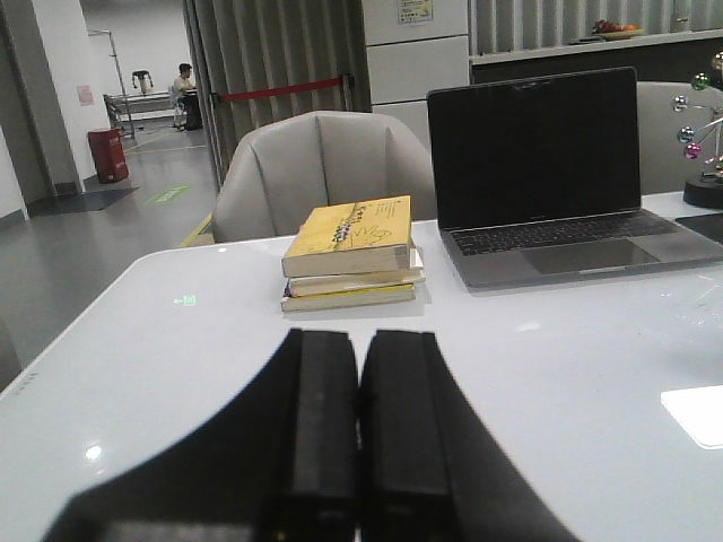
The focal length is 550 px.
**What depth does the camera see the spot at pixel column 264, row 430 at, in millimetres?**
81 mm

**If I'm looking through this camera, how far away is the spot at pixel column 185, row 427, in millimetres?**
450 mm

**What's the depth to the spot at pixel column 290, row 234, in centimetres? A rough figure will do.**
116 cm

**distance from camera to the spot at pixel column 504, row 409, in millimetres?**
426 mm

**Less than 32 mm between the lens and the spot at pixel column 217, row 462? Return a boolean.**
false

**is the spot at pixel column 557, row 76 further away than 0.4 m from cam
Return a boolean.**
true

